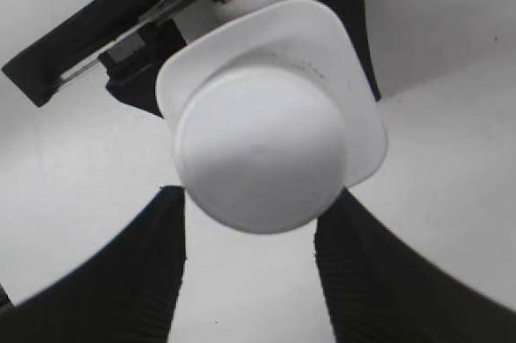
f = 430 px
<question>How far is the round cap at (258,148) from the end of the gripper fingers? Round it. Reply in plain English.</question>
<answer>Distance from the fingertips to the round cap at (258,148): 3 centimetres.</answer>
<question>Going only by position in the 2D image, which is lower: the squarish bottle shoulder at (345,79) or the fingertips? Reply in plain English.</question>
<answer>The fingertips are lower in the 2D image.</answer>
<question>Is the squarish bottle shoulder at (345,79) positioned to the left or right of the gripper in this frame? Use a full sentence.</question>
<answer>Aligning the TCP with the squarish bottle shoulder at (345,79) requires a shift to the right.</answer>
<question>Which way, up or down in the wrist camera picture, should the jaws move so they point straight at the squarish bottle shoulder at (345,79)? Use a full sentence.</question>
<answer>In my own camera frame, to point at the squarish bottle shoulder at (345,79) I have to go up.</answer>
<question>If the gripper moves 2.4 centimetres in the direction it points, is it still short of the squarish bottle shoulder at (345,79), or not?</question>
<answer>no</answer>
